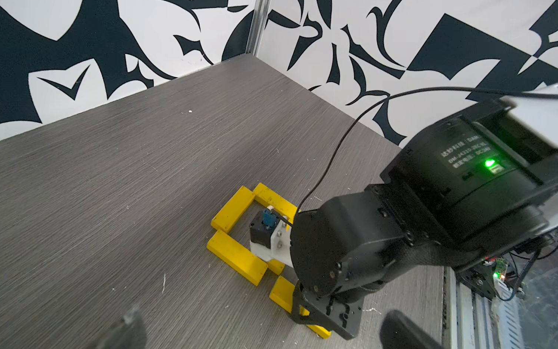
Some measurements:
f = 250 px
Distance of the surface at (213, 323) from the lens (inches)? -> 11.5 in
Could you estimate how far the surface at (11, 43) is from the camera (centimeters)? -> 32.5 cm
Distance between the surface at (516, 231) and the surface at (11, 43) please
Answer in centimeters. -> 57.6 cm
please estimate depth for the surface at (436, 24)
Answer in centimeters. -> 66.4 cm
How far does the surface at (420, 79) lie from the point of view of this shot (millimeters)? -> 735 mm
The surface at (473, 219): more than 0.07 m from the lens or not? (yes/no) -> Yes
